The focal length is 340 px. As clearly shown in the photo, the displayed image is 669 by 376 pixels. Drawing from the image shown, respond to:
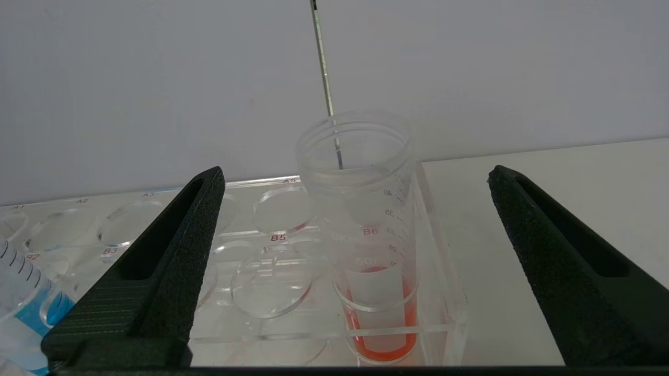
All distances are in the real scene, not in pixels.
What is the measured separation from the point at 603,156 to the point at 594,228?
89 mm

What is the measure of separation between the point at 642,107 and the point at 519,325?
0.209 m

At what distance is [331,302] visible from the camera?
0.193 m

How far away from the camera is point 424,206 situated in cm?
26.3

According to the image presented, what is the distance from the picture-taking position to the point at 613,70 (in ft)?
0.786

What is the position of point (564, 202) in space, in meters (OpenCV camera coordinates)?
(0.171, 0.013, 0.245)

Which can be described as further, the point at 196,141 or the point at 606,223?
the point at 196,141

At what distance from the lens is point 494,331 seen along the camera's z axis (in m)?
0.178

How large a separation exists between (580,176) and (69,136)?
417 mm

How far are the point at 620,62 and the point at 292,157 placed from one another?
250 millimetres

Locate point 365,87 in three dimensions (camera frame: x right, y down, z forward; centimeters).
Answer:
(2.5, -7.2, 24.8)

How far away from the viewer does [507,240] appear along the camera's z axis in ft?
0.738

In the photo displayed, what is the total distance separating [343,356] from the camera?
17.4cm

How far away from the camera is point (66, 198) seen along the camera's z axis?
32.6 centimetres

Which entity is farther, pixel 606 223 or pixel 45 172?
pixel 45 172

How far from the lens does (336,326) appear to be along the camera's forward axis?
7.26 inches

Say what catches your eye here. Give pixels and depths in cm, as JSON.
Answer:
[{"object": "red tube", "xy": [378, 292], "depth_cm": 10.5}]
